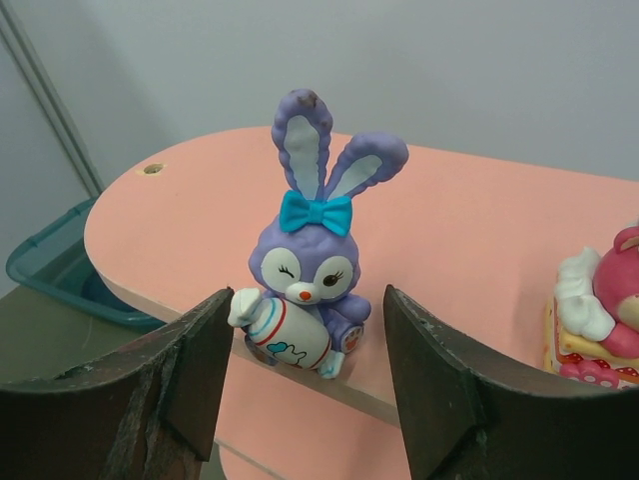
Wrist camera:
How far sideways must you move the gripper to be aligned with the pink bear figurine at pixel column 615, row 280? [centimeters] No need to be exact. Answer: 9 cm to the right
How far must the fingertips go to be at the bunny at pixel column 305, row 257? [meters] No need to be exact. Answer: 0.03 m
